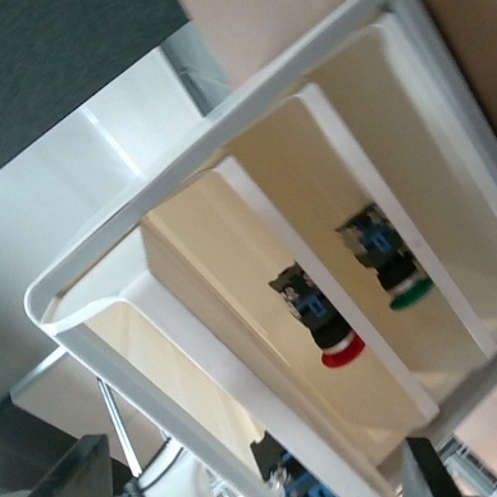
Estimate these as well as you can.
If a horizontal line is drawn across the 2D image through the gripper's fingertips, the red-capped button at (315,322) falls above it.
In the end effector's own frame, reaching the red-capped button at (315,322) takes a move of 30 mm to the right, 14 mm up and 185 mm forward.
